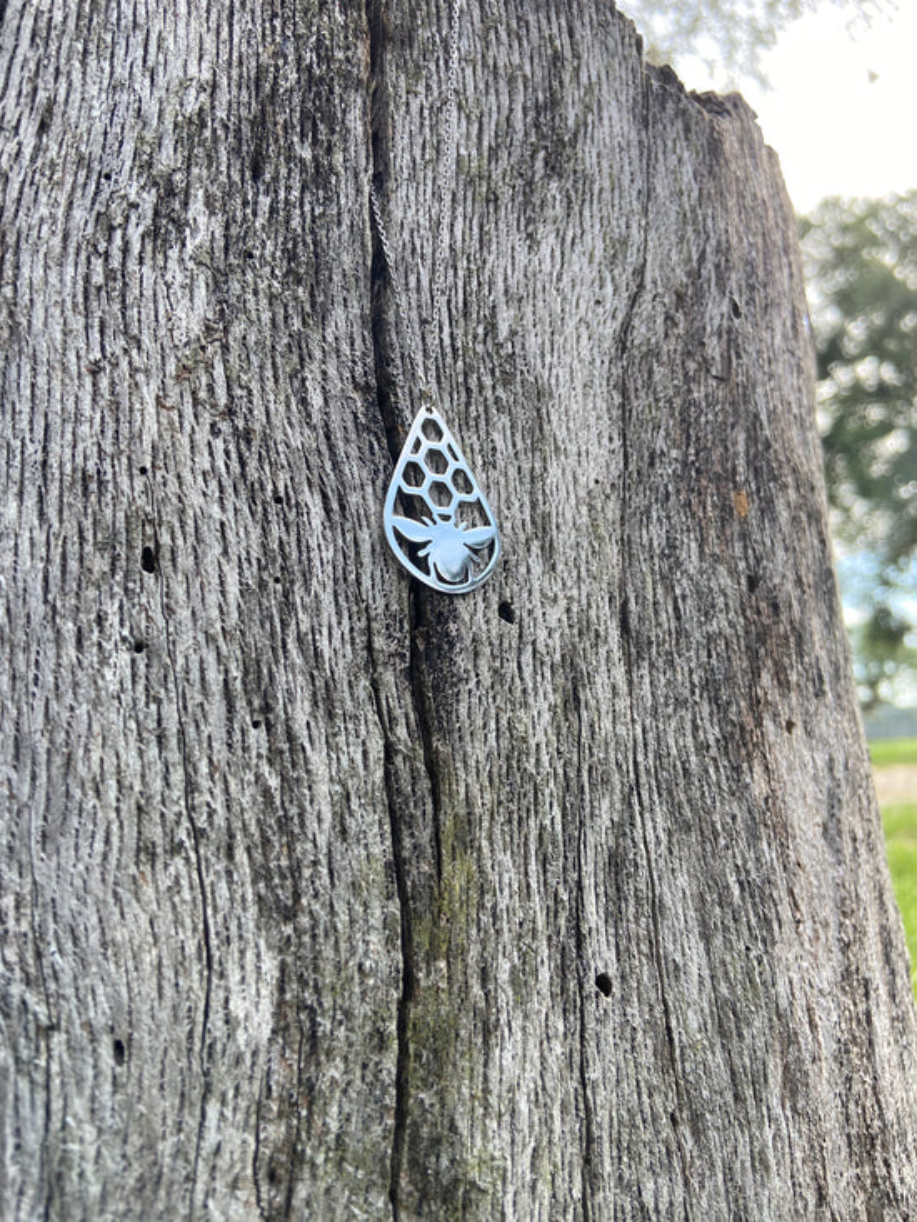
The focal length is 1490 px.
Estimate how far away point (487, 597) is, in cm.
31.2
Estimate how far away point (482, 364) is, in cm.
32.2
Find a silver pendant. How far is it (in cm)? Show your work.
Location: (439, 510)
Edges: (417, 414), (459, 592)
Span in the image = √((459 - 417)² + (592 - 414)²) = 183 px
Real span ≈ 3.8 cm
Depth = focal length · real span / span in the image = 1490 · 3.8 / 183 = 30.9 cm
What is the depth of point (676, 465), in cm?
34.0
